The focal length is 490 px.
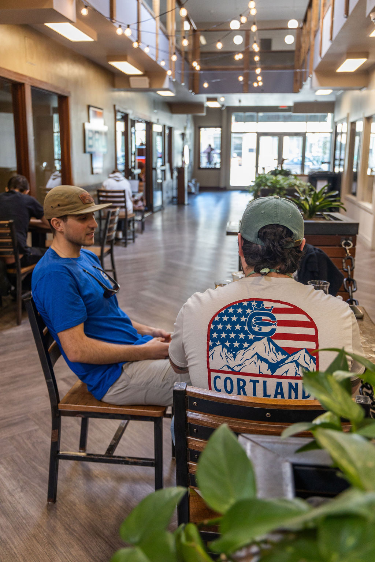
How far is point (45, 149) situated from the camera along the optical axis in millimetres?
7094

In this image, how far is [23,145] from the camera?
20.1 feet

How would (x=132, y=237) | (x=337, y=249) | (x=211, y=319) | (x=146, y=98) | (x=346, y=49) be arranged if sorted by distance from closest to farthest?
(x=211, y=319) < (x=337, y=249) < (x=346, y=49) < (x=132, y=237) < (x=146, y=98)

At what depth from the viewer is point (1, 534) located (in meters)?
1.94

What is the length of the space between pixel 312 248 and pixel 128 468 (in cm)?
152

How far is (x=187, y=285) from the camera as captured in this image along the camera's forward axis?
5.76 meters

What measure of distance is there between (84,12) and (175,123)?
1172 centimetres

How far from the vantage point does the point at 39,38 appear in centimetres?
629

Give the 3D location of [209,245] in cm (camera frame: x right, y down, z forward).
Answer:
(37, -61, 844)

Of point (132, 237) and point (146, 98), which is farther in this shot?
point (146, 98)

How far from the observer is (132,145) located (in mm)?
11430

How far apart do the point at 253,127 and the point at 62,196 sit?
19951 millimetres

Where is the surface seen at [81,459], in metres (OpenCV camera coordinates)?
(-0.45, 0.75, 2.07)

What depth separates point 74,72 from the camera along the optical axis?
7637 millimetres

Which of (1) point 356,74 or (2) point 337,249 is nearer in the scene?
(2) point 337,249

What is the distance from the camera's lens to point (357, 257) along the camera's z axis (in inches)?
306

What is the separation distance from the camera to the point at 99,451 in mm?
2529

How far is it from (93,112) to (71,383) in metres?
6.43

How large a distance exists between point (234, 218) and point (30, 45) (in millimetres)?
6871

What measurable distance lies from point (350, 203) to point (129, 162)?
17.2ft

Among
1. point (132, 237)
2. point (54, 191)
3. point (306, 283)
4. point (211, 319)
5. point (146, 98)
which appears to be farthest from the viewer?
point (146, 98)

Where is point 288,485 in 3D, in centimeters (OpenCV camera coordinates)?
(12, 24, 58)
